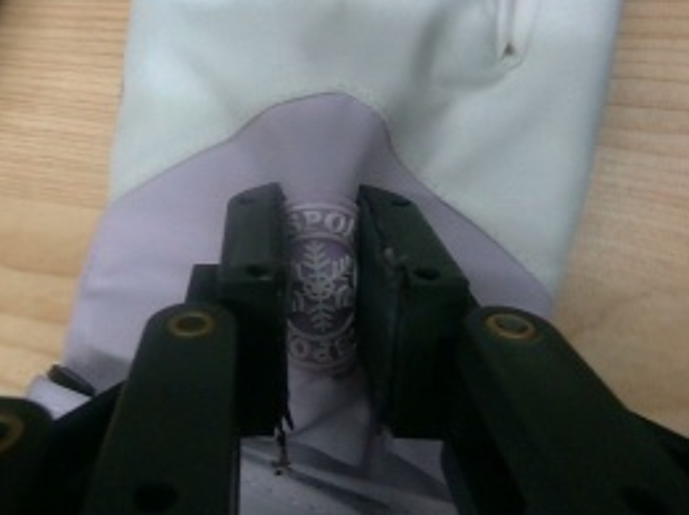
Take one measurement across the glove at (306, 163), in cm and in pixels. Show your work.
Actual size: about 8.7 cm
Endpoints: (120, 127), (576, 217)
Apparent size = sqrt((576 - 120)^2 + (217 - 127)^2) = 465 px
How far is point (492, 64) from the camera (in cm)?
9.7
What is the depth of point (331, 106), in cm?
9.2
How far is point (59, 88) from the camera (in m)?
0.169
